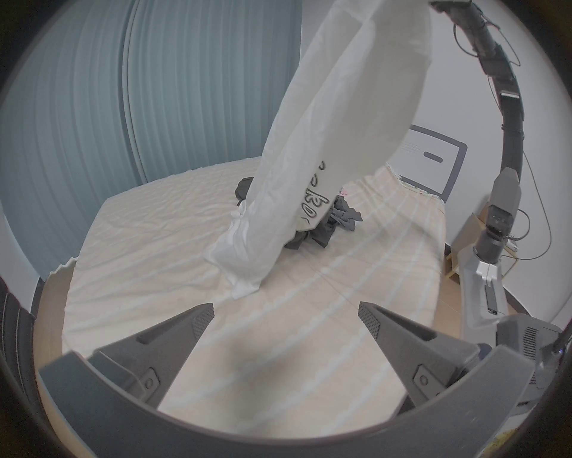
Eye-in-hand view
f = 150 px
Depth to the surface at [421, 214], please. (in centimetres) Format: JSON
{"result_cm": 60.4}

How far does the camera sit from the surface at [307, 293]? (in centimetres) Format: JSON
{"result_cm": 31.0}

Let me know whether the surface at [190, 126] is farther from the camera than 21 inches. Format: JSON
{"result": true}

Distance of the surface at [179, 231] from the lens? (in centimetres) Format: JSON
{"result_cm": 44.9}

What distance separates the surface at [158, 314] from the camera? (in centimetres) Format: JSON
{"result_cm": 23.8}

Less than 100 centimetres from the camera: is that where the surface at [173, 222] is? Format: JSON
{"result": true}

